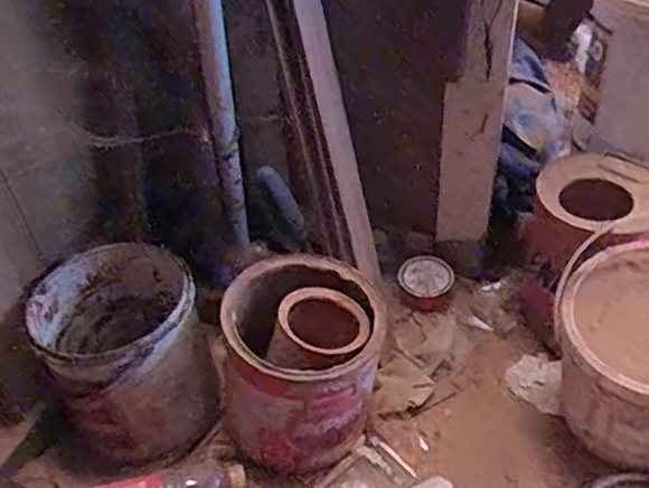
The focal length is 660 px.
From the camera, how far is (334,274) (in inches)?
29.81

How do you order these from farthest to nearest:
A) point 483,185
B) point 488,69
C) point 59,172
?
point 483,185 → point 488,69 → point 59,172

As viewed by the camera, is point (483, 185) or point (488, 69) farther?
point (483, 185)

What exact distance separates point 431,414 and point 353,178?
30.5 centimetres

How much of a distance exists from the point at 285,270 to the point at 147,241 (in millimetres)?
195

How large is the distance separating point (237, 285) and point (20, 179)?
0.831ft

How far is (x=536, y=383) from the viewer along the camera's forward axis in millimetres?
837

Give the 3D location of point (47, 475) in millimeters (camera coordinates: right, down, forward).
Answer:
(-335, 280, 797)

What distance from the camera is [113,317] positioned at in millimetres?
833

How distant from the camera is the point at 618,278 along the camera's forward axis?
2.270 feet

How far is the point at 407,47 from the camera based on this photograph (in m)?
0.750

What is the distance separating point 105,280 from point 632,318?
0.599m

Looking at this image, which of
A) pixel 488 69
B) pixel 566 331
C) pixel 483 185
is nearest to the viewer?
pixel 566 331

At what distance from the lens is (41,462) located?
78.9cm

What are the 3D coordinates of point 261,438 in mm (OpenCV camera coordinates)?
(-68, 209, 708)

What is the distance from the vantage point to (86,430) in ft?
2.513

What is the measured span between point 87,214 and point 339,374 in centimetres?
31.0

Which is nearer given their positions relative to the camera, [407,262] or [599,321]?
[599,321]

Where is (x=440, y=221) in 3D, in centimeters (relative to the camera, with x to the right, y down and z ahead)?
(16.0, -3.2, 90.8)

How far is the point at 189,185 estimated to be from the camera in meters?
0.777

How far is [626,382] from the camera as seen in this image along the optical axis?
0.609 meters

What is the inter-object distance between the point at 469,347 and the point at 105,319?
1.548ft

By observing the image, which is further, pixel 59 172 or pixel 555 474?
pixel 555 474
